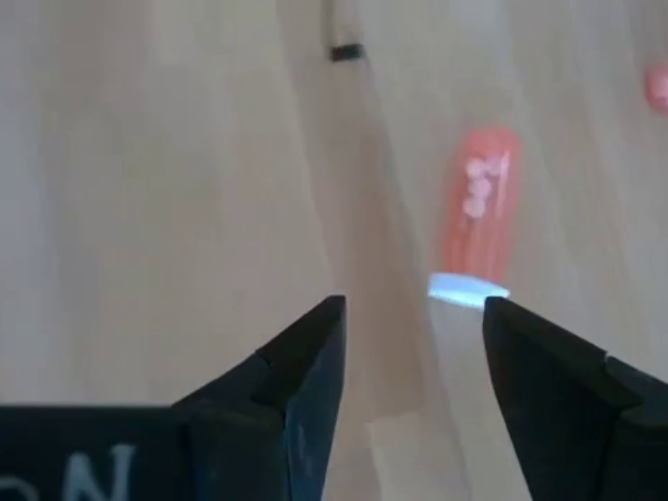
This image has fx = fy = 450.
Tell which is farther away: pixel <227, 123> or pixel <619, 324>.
Looks like pixel <227, 123>.
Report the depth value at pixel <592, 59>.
7.1 inches from the camera.
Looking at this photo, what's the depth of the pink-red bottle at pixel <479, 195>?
Depth: 6.9 inches.
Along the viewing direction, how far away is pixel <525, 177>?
That's 6.9 inches.
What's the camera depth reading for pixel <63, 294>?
Its depth is about 12.7 inches.
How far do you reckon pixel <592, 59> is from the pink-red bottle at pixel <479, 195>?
I get 3.1 inches.
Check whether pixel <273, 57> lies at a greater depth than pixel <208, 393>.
yep
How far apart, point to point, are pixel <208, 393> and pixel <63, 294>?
Close to 12.2 inches.
